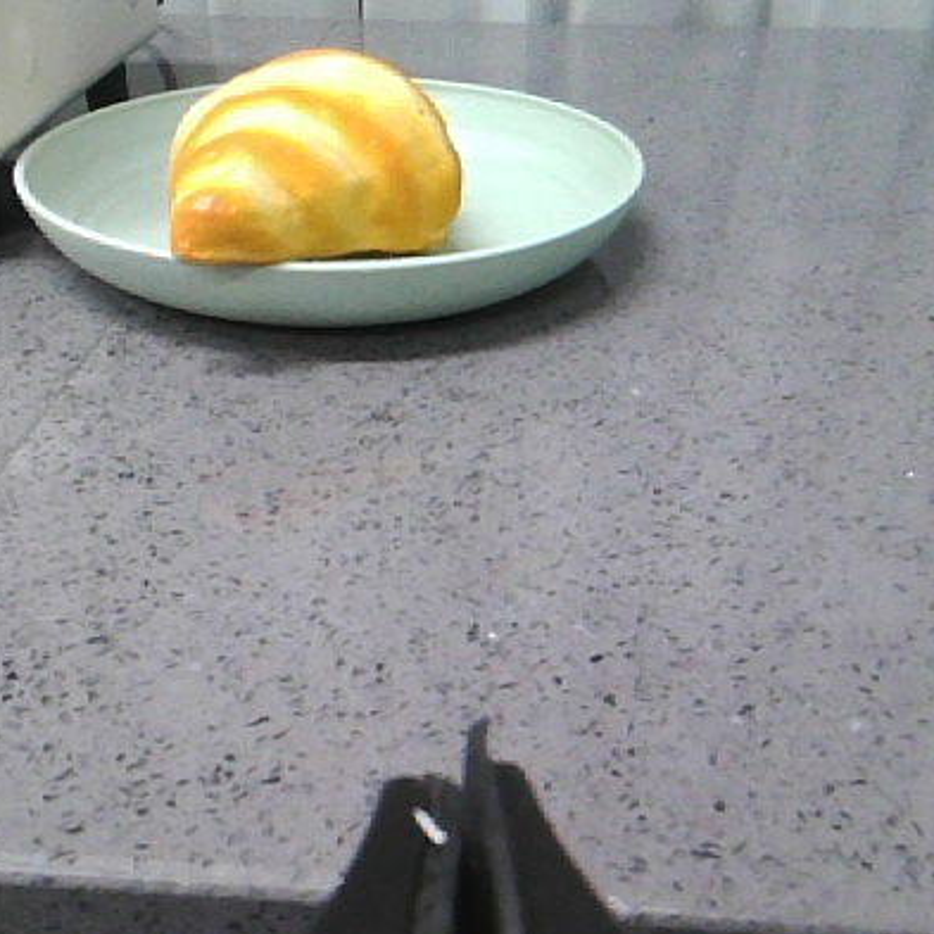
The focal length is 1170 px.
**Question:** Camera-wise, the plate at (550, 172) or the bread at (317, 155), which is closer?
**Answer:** the bread

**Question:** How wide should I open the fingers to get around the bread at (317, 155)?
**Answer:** 0.076 metres

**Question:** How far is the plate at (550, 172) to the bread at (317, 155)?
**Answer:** 0.137 metres

